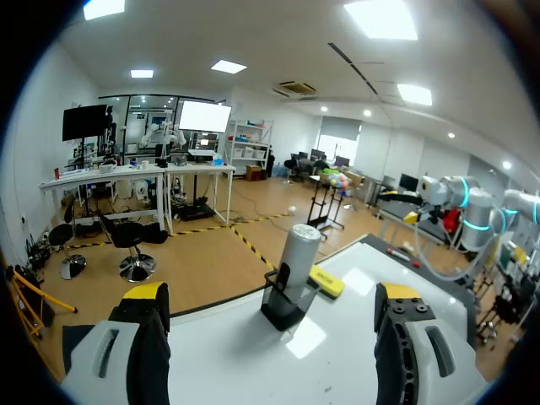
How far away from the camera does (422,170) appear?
3.46 meters

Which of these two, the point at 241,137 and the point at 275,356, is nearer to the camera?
the point at 275,356

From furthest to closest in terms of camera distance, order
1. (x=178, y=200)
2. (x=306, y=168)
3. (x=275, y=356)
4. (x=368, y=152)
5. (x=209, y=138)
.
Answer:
(x=306, y=168) > (x=368, y=152) > (x=178, y=200) > (x=209, y=138) > (x=275, y=356)

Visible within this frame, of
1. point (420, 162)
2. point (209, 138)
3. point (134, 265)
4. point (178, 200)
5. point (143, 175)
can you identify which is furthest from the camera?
point (420, 162)

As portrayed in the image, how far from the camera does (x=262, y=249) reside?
6.243 ft

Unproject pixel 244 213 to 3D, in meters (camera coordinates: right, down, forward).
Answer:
(-0.452, 0.077, 2.671)

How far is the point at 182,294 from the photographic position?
1102 millimetres

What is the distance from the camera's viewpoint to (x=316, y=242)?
24.1 centimetres

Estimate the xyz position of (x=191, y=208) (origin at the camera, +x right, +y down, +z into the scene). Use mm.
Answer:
(-1165, 1, 2346)

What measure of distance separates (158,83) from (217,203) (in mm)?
4286

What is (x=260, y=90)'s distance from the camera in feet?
13.95

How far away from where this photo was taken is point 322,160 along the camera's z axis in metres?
4.62

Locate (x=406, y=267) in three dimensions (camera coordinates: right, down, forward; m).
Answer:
(0.529, 0.234, 0.545)

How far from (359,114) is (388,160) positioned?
5.076 feet

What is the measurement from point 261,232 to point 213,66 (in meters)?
3.36

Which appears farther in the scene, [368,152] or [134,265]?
[368,152]

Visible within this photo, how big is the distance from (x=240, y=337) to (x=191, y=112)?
216.2cm

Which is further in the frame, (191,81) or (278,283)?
(191,81)

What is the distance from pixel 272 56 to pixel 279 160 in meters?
3.60

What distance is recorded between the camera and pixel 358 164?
4775 mm

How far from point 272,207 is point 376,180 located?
10.851 ft

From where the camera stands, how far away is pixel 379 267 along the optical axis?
0.53 metres

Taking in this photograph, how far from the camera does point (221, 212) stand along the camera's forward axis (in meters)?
2.59
